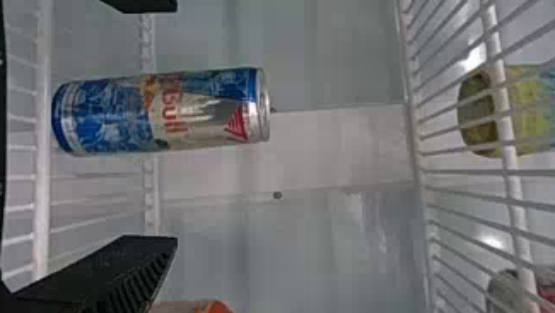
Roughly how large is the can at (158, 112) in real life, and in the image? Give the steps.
True size ~ 13.5 cm
Edges: (51, 119), (268, 105)
Size in the image = sqrt((268 - 51)**2 + (119 - 105)**2) = 217 px
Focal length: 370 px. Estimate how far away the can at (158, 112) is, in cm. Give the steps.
Depth = focal length * true size / size in the image = 370 * 13.5 / 217 = 23.0 cm
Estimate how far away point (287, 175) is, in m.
0.389
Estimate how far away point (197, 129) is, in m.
0.233
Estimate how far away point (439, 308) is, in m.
0.354
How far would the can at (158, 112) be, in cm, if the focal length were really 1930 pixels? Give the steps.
Depth = focal length * true size / size in the image = 1930 * 13.5 / 217 = 120.1 cm
